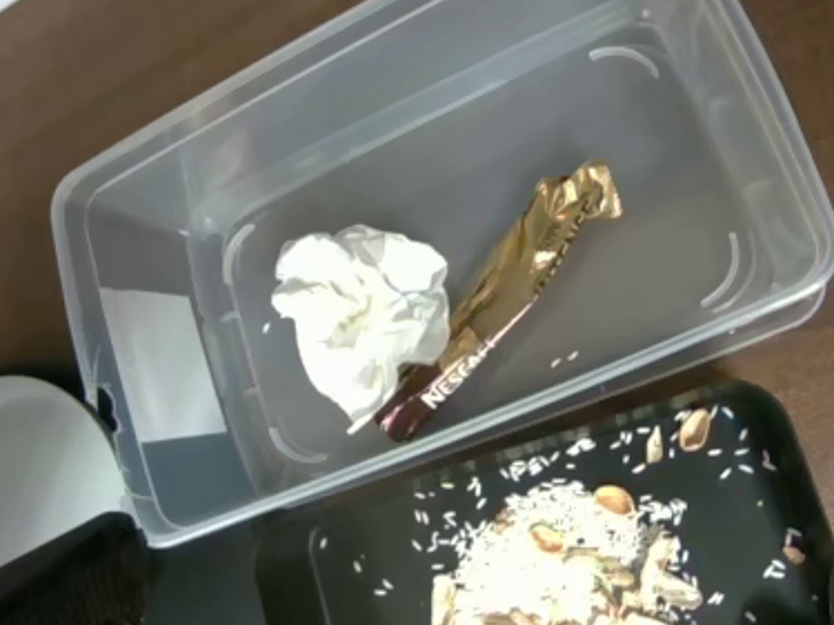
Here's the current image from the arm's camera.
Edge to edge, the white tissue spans 8.3 cm.
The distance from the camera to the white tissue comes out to 35.5 cm.
